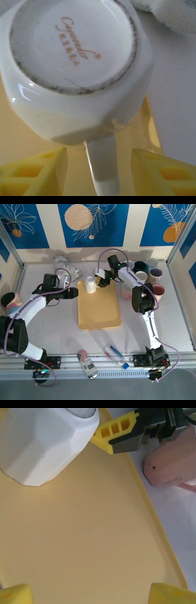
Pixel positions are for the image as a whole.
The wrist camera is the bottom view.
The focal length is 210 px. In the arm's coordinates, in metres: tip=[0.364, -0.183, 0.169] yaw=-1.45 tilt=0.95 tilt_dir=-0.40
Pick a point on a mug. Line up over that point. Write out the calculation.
Mug: pixel (45, 434)
Spot straight below the gripper: (7, 592)
Offset right in the picture ~ -0.004 m
Offset up in the picture ~ 0.130 m
Picture right, in the arm's axes = (cos(yaw), sin(yaw)) = (cos(-1.45), sin(-1.45)) = (0.121, -0.993)
Picture up, in the arm's axes = (-sin(yaw), cos(yaw)) = (0.993, 0.121)
Move = offset right * picture right + offset up * picture up = -0.004 * (0.121, -0.993) + 0.130 * (0.993, 0.121) = (0.129, 0.020) m
New position = tip + move = (0.364, -0.183) + (0.129, 0.020) = (0.493, -0.163) m
Distance to move = sqrt(0.129**2 + 0.020**2) = 0.131 m
Lined up before the move (within 0.02 m)? 0.131 >= 0.02, so no
